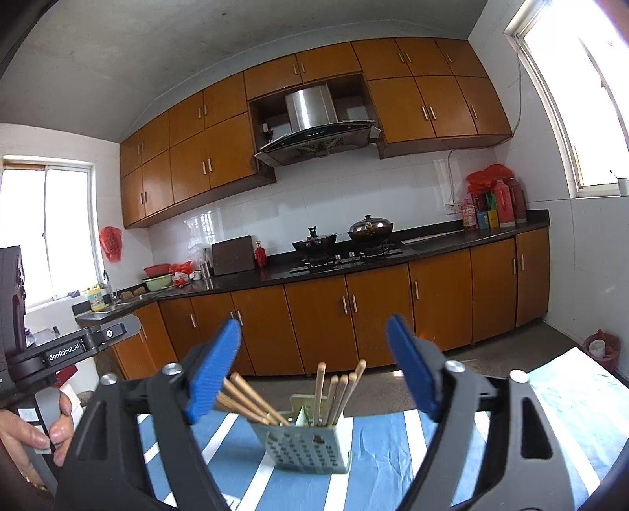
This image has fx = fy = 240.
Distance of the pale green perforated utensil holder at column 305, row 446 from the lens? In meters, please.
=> approx. 0.3 metres
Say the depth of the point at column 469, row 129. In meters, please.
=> approx. 1.3 metres
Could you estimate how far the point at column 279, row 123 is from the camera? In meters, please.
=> approx. 1.9 metres
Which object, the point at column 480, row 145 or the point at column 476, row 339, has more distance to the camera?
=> the point at column 480, row 145
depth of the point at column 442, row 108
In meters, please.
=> approx. 1.3 metres
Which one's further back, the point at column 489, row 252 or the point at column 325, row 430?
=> the point at column 489, row 252
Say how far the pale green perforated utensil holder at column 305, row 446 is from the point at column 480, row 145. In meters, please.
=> approx. 2.3 metres
